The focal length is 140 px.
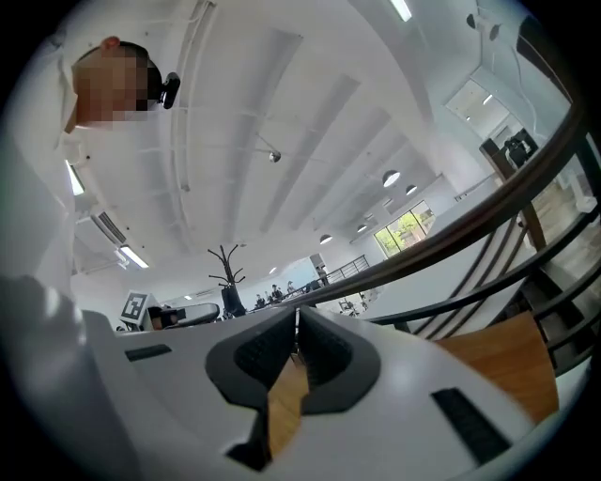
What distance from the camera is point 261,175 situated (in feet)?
11.434

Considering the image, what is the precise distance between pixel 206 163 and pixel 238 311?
297.6 centimetres

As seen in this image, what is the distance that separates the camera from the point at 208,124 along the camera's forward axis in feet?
5.949

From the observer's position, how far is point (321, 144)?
324.0 cm

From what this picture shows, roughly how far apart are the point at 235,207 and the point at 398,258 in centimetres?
431.6

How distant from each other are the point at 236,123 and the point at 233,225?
3.323 meters

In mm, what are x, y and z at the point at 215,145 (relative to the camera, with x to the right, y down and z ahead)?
(-1634, -1836, 2215)

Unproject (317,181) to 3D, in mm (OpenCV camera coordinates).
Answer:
(609, -1916, 4482)

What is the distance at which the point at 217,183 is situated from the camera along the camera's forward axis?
3.041 metres

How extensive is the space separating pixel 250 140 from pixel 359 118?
2717 mm

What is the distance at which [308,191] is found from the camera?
15.581 feet

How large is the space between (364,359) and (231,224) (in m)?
5.224

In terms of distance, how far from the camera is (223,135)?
2.140 metres

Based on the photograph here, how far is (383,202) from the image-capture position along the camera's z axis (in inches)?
252.28

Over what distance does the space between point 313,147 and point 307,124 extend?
24.14 inches

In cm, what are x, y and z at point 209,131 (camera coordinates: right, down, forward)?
(-162.1, -196.3, 193.0)

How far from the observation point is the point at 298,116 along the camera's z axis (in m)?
2.430

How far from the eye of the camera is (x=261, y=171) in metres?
3.366
